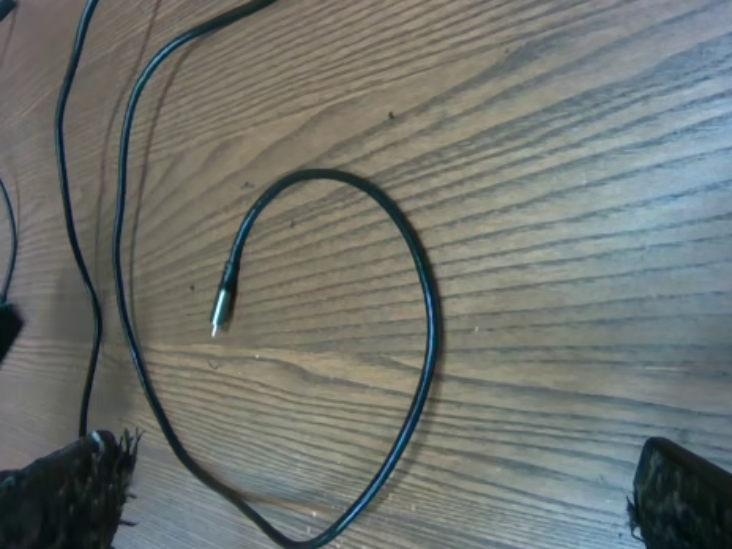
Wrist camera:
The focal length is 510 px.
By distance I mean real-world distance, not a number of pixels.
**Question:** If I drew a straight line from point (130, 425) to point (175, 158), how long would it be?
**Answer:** 19.5 cm

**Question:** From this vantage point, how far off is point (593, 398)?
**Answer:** 17.8 cm

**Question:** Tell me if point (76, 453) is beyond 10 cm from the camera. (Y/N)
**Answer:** N

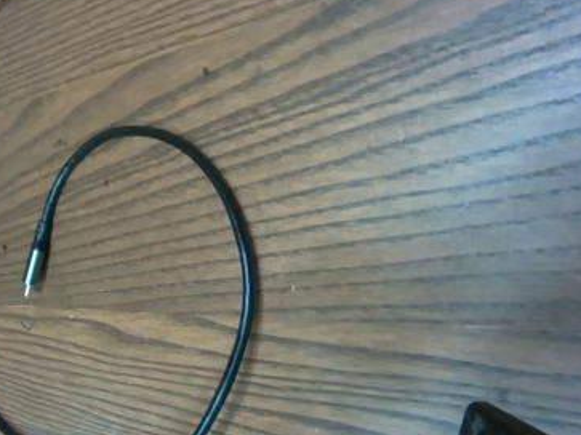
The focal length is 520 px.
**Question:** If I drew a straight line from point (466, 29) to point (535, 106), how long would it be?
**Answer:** 3.3 cm

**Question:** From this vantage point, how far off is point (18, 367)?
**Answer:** 28.9 cm

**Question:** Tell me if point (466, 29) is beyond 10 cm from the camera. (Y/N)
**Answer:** Y

